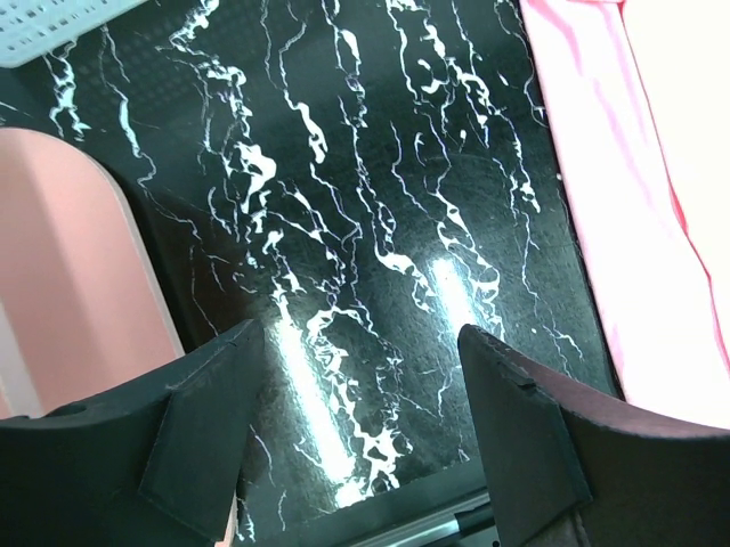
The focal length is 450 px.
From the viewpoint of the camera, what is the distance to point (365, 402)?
36.6cm

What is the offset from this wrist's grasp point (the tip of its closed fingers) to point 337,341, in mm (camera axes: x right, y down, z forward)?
(-22, 33, 217)

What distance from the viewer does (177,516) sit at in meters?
0.084

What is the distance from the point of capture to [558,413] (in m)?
0.077

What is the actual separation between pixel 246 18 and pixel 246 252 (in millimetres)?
197

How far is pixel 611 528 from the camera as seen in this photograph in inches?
2.51

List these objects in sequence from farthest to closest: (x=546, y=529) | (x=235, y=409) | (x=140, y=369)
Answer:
(x=140, y=369)
(x=235, y=409)
(x=546, y=529)

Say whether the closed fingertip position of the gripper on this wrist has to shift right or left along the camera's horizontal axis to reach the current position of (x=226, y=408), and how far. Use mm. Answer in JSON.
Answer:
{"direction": "left", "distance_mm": 33}

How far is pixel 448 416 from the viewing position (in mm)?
368

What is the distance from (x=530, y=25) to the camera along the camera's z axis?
374 millimetres

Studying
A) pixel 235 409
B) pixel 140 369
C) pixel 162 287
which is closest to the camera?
pixel 235 409

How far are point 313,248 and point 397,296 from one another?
80 millimetres

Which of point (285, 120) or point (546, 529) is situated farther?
point (285, 120)

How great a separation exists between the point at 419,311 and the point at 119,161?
27.7 cm

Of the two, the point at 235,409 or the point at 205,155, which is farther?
the point at 205,155

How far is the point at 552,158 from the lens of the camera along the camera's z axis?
0.378 meters

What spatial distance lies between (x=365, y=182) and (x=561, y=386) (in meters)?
0.301

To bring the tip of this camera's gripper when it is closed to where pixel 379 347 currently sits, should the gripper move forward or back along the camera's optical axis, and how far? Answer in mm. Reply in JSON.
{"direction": "forward", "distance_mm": 218}

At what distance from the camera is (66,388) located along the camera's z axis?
1.071 ft

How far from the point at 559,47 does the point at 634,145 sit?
105mm

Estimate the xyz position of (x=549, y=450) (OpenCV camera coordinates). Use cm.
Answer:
(3.3, 3.1, 7.9)

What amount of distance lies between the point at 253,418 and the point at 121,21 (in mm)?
348

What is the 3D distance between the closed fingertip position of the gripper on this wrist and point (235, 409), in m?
0.048

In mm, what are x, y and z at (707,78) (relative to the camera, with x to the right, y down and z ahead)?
(290, -170, 374)

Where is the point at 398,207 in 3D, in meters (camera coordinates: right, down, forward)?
(0.027, -0.058, 0.371)

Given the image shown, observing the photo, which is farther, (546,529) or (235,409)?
(235,409)

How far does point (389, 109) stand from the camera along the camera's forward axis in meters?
0.373
